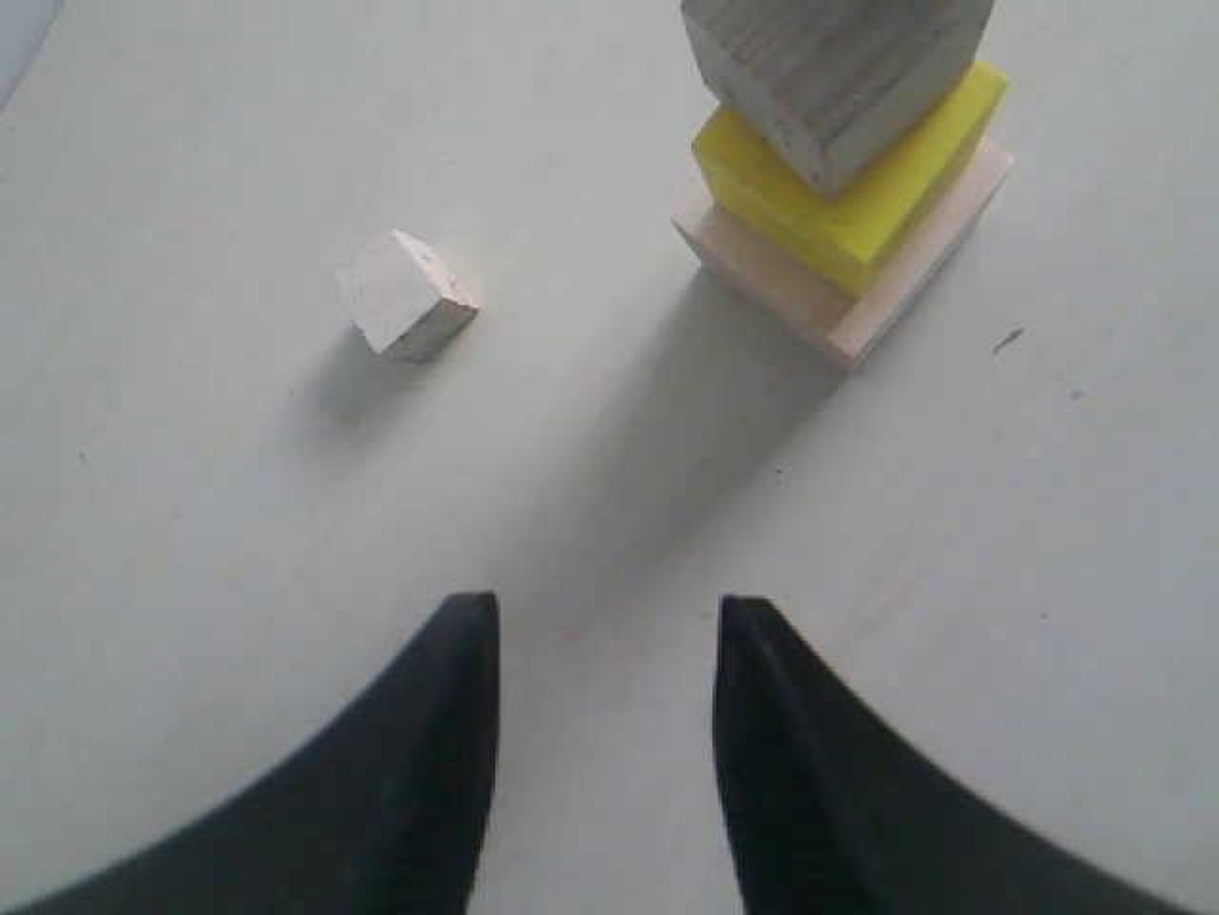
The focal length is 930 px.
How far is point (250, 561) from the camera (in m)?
0.453
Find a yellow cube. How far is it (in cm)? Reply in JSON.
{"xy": [852, 233], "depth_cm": 25.3}
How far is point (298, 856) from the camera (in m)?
0.064
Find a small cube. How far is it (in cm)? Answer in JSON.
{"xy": [404, 300], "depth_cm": 39.4}
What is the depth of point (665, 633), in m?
0.403
